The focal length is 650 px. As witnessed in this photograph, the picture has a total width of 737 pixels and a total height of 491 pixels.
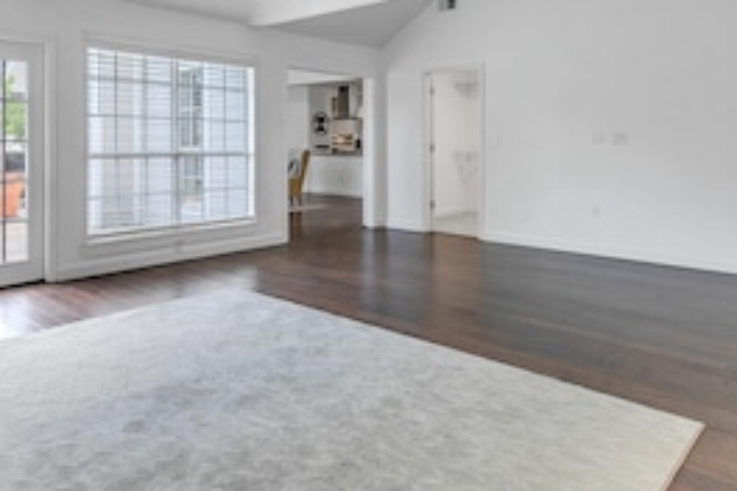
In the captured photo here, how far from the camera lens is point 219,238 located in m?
6.73

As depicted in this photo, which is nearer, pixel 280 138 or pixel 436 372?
pixel 436 372

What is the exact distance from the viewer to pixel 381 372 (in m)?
3.32

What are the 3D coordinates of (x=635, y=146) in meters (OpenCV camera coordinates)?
(2.51, -1.00, 6.17)

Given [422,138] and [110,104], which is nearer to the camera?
[110,104]

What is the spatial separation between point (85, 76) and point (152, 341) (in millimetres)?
2815

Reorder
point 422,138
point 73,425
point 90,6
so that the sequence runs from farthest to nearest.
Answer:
point 422,138 > point 90,6 > point 73,425

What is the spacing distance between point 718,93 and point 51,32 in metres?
5.71

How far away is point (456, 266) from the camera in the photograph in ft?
19.7

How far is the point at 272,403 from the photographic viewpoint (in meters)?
2.95

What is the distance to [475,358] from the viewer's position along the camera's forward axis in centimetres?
354

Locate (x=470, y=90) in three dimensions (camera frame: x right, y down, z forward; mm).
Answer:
(1535, -2463, 9762)

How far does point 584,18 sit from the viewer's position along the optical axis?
20.7ft

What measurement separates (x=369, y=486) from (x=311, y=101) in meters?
10.5

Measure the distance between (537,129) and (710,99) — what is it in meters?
1.67

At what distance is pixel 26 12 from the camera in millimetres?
4831

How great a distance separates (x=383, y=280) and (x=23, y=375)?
287 cm

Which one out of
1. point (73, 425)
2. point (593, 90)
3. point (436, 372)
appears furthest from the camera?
point (593, 90)

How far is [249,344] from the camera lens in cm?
373

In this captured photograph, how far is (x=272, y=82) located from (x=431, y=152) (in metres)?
2.20

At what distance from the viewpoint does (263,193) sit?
23.3 ft

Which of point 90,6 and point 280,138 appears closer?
point 90,6

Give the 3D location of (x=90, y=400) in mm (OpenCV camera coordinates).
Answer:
(-1248, 658, 2951)
